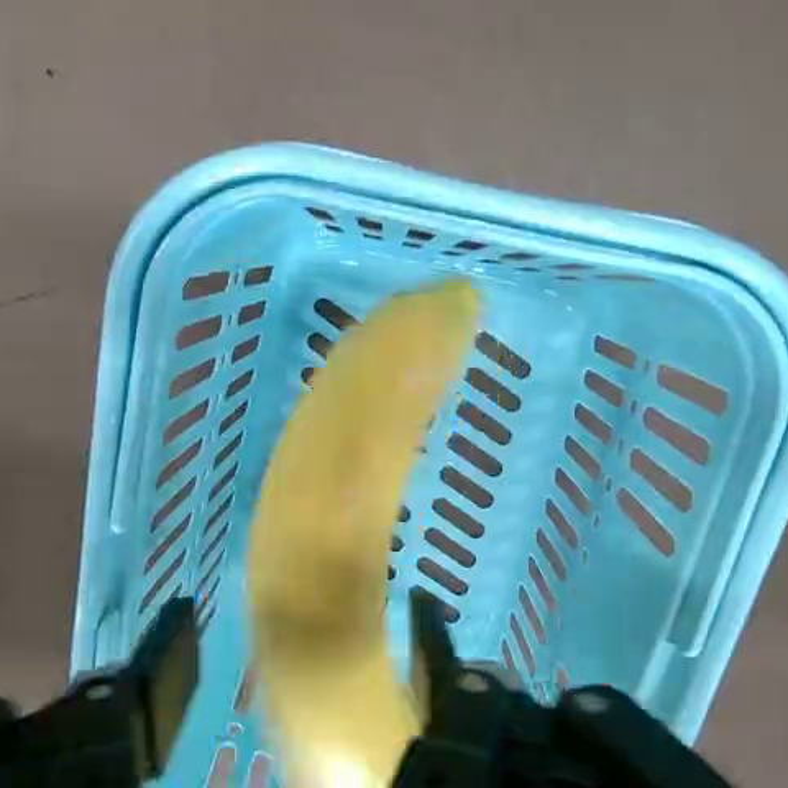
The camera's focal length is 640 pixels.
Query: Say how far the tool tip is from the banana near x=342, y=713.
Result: Roughly 0.028 m
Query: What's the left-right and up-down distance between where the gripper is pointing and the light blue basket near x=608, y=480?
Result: 0.117 m right, 0.008 m up
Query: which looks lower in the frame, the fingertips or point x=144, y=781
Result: Point x=144, y=781
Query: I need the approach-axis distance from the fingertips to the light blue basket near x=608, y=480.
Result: Roughly 0.107 m
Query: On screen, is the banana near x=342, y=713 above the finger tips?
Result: No
